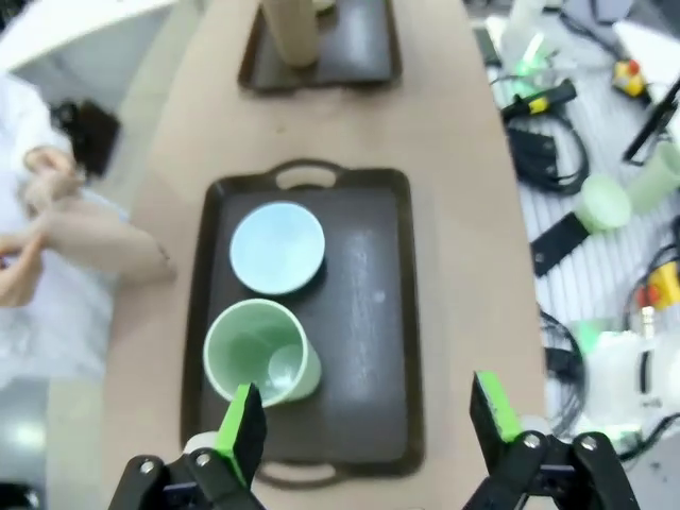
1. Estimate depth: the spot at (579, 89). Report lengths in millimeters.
776 millimeters
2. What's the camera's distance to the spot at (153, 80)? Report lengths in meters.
1.999 meters
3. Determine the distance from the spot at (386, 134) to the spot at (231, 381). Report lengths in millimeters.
427 millimeters
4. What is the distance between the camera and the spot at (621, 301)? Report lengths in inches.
23.0 inches
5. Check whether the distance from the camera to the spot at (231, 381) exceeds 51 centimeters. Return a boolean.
false
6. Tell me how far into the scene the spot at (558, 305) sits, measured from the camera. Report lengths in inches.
23.4 inches
